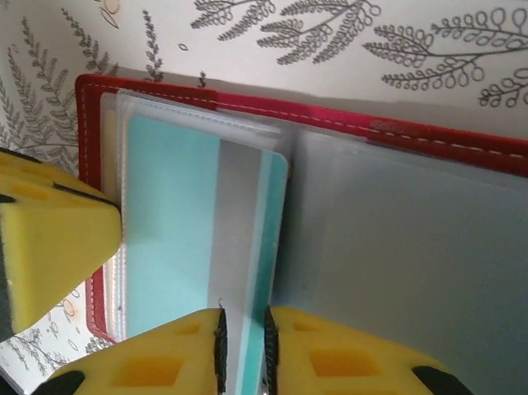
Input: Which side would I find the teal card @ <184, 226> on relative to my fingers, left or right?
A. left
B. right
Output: A
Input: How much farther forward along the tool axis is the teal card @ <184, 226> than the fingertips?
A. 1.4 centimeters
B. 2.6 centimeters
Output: B
